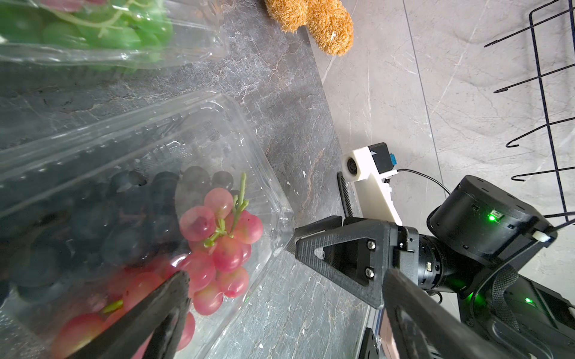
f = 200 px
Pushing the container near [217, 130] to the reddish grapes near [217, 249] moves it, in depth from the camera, closer
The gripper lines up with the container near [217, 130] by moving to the left.
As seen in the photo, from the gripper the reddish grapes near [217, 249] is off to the left.
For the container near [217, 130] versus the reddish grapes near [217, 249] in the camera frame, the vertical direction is up.
